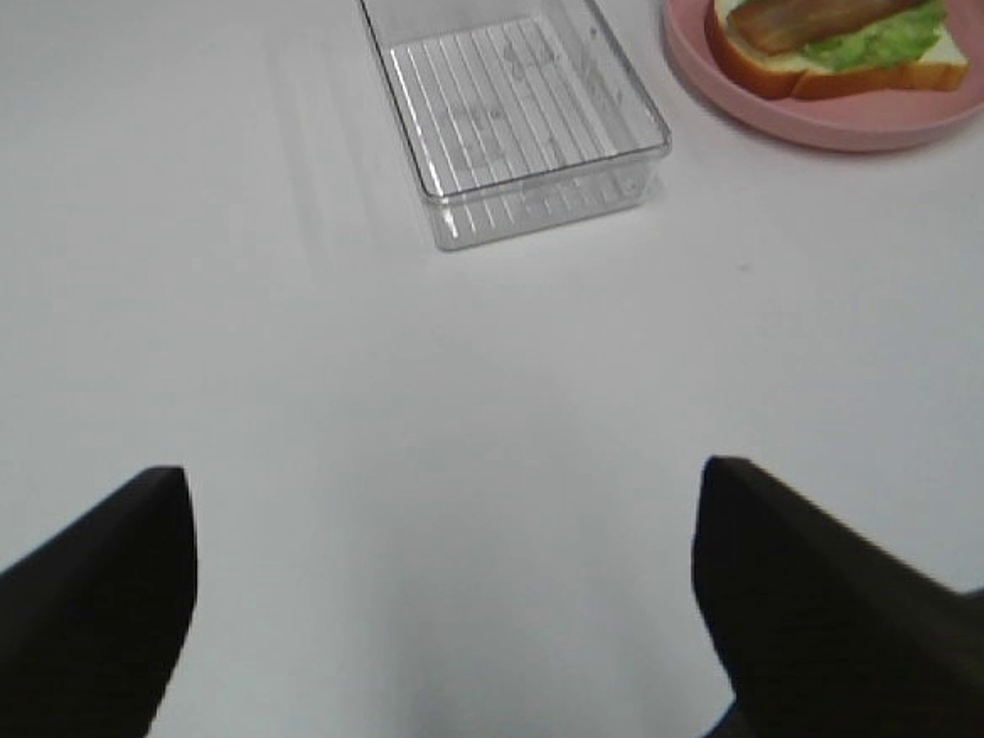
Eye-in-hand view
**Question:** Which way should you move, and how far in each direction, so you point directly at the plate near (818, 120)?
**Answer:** 213 millimeters to the right, then 2 millimeters up

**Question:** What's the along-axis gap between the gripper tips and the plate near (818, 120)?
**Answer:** Approx. 364 millimeters

